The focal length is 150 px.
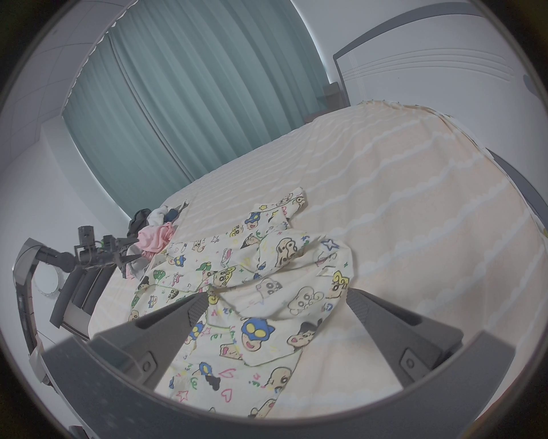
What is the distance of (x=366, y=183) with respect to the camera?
0.811ft

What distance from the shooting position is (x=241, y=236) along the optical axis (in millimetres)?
338

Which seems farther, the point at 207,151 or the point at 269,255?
the point at 207,151

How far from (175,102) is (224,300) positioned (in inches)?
68.01

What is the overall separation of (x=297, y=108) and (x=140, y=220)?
153.1 cm

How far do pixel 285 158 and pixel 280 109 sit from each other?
3.035 feet

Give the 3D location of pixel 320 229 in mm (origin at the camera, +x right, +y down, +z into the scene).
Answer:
(86, 18, 263)

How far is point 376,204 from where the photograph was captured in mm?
213

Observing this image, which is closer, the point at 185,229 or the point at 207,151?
the point at 185,229

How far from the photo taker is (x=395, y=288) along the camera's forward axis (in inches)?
5.30

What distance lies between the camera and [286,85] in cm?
105.4

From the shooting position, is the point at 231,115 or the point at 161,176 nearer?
the point at 231,115

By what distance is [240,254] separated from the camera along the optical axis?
11.01 inches

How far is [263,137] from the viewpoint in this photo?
1330 millimetres

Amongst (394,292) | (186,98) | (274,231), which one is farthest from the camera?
(186,98)

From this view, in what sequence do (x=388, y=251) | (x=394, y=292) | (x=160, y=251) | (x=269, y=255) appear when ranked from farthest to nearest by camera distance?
(x=160, y=251) > (x=269, y=255) > (x=388, y=251) > (x=394, y=292)

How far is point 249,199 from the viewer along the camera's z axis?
479 millimetres

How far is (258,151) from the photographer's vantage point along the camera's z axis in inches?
39.20

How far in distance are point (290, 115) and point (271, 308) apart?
1548 mm

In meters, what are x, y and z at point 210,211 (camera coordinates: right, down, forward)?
(-0.256, -0.034, 0.571)

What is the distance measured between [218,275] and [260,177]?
437 millimetres

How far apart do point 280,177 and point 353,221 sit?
0.32 metres

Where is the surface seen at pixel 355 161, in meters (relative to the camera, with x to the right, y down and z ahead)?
(0.182, -0.129, 0.289)
